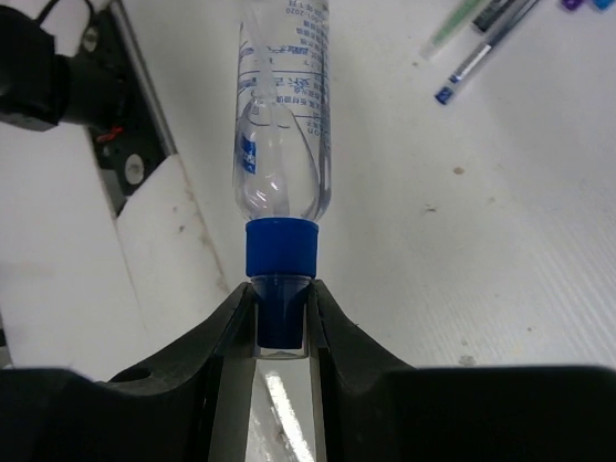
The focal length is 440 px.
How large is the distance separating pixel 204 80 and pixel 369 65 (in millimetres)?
161

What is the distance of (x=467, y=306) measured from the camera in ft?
0.82

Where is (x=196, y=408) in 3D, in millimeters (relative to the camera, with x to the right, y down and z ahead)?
(-18, 28, 68)

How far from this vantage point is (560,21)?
217 millimetres

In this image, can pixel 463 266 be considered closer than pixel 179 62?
Yes

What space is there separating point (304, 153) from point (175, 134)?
11.80 inches

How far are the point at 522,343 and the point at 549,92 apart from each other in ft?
0.43

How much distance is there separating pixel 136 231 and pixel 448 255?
0.32 metres

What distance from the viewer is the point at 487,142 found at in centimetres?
24.0

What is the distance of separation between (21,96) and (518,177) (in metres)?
0.36

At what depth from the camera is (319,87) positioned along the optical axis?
0.459ft

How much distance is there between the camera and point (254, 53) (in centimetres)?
13.9

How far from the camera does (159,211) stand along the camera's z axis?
1.358 ft

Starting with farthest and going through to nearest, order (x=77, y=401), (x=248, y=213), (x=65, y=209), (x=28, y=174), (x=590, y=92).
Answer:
(x=28, y=174), (x=65, y=209), (x=590, y=92), (x=248, y=213), (x=77, y=401)

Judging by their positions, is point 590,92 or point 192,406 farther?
point 590,92

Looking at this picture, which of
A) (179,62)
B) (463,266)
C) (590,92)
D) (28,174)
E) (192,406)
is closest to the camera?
(192,406)

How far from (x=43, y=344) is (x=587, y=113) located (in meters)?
0.66

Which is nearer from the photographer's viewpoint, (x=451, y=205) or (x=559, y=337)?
(x=559, y=337)

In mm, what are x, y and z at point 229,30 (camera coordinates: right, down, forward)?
(-64, -163, 354)

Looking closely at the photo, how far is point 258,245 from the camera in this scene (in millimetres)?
131

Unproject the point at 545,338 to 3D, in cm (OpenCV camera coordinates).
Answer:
(12.2, 5.6, 22.5)

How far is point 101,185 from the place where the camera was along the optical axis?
478mm

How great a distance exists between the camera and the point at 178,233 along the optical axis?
0.40 meters
